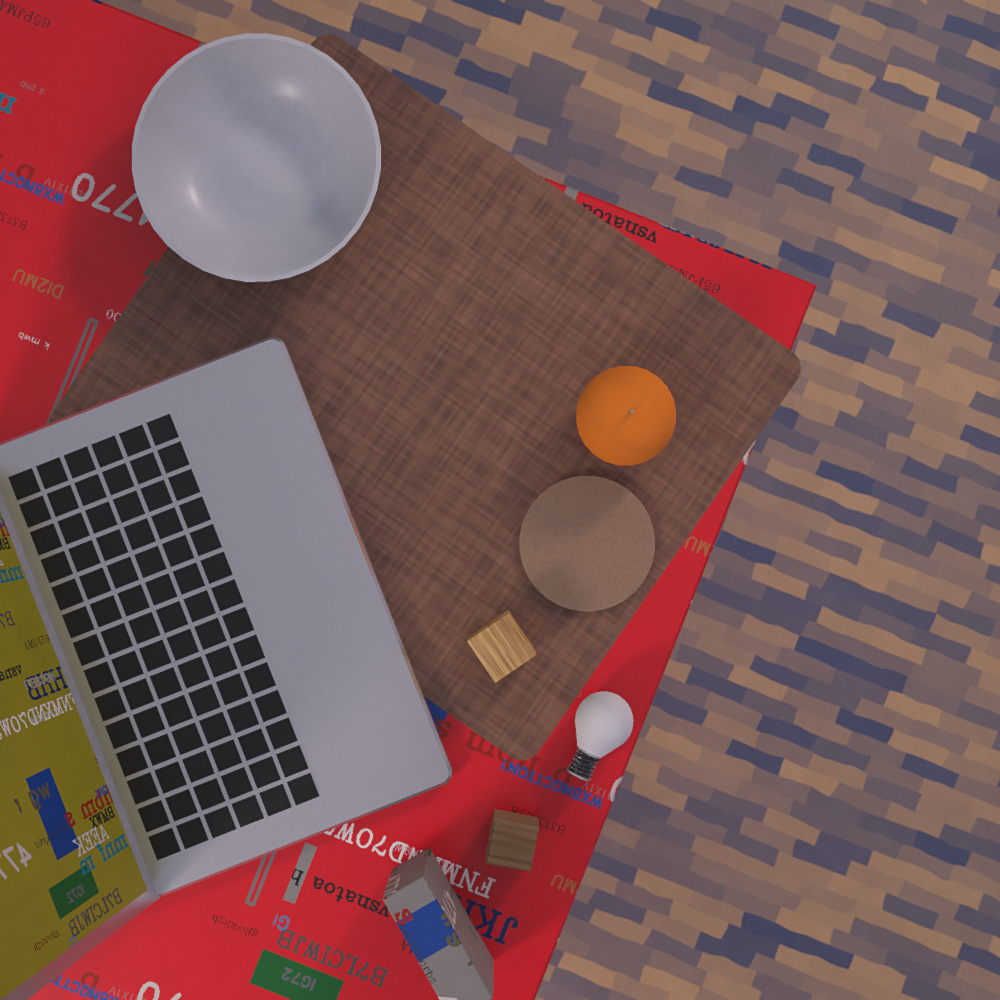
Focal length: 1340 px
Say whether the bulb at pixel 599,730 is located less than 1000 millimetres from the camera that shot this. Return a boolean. True
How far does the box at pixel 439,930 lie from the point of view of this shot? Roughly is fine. 795 millimetres.
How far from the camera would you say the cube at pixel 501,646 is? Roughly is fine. 837 millimetres.
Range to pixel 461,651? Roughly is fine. 868 millimetres.
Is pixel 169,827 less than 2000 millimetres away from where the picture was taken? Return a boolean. True
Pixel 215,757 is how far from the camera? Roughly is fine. 854 millimetres.
